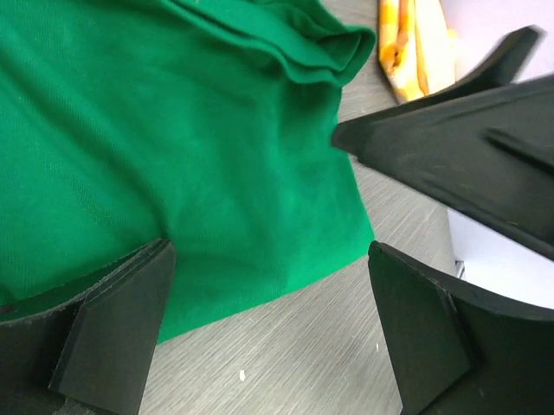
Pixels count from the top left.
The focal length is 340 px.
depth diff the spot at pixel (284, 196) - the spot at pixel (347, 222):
-0.037 meters
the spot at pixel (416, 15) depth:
0.397 meters
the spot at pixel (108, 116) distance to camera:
0.133 meters
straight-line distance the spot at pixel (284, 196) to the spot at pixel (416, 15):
0.345 meters
